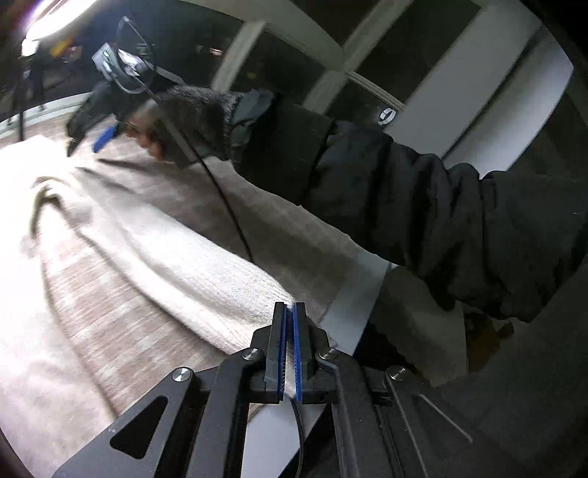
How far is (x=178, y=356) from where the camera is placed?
0.174m

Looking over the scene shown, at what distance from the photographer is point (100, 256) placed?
169mm

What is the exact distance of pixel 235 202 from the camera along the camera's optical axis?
0.351 metres

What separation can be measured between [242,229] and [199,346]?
181mm

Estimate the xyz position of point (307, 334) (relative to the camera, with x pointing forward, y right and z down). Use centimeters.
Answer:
(9.0, 0.7, 3.7)

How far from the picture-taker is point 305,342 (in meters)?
0.085

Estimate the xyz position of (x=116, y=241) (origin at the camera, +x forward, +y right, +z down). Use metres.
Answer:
(0.178, -0.177, -0.005)

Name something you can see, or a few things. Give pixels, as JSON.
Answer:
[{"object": "thin black cable", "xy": [228, 205]}, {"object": "cream sweater", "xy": [190, 264]}, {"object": "dark puffy jacket sleeve", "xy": [422, 205]}]

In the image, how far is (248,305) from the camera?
150 mm

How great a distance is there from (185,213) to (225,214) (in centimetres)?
6.2

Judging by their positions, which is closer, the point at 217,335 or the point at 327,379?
the point at 327,379

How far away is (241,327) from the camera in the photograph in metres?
0.148

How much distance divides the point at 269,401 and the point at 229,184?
361 millimetres

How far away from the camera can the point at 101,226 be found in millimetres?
181

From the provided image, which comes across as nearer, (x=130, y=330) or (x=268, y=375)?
(x=268, y=375)

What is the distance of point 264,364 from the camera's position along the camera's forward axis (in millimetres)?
73

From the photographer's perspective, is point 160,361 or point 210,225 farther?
point 210,225

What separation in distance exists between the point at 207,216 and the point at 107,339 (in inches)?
8.24
